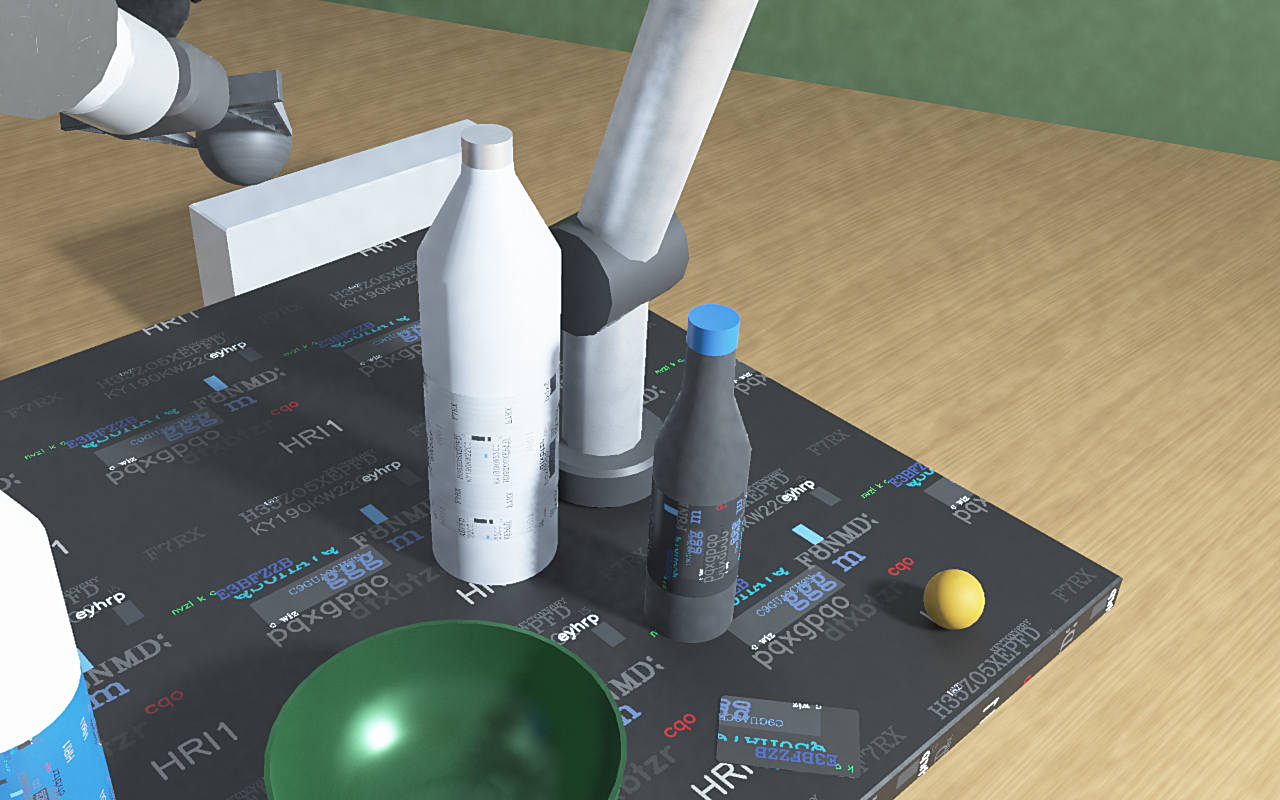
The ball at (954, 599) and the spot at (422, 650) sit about 346 mm from each other.
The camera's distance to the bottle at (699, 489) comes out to 827 mm.
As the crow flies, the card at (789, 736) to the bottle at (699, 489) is 161 mm.
